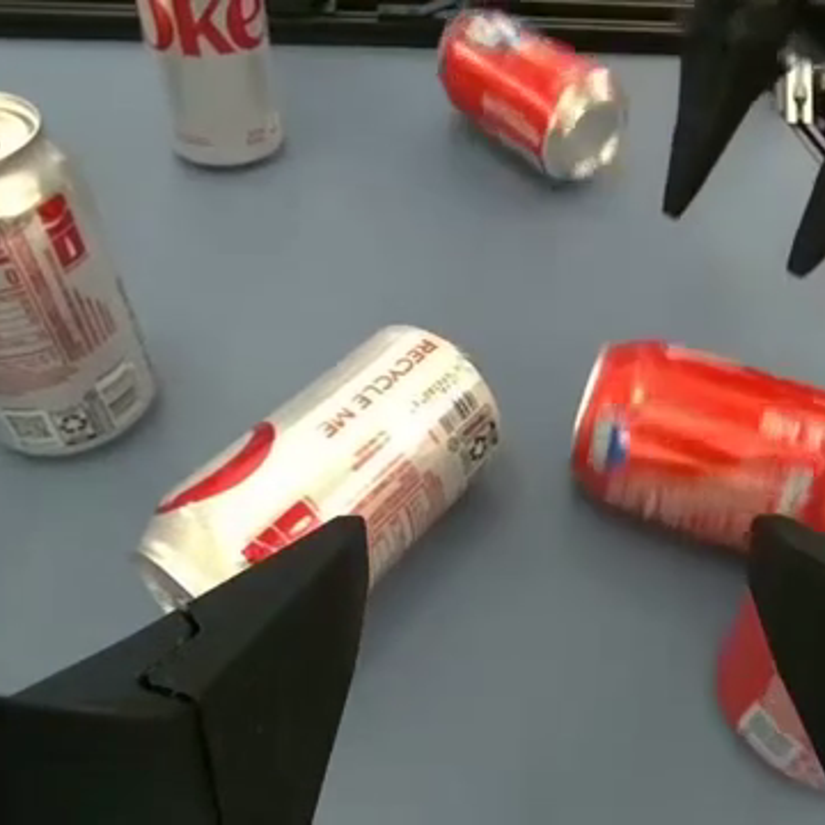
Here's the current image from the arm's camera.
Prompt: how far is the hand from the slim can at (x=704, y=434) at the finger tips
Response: 14.9 centimeters

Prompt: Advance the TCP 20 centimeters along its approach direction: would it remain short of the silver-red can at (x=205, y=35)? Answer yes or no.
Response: yes

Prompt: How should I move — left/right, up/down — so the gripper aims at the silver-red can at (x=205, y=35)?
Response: left: 15.8 centimeters; up: 11.2 centimeters

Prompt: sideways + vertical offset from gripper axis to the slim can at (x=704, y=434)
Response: right: 6.0 centimeters; down: 3.3 centimeters

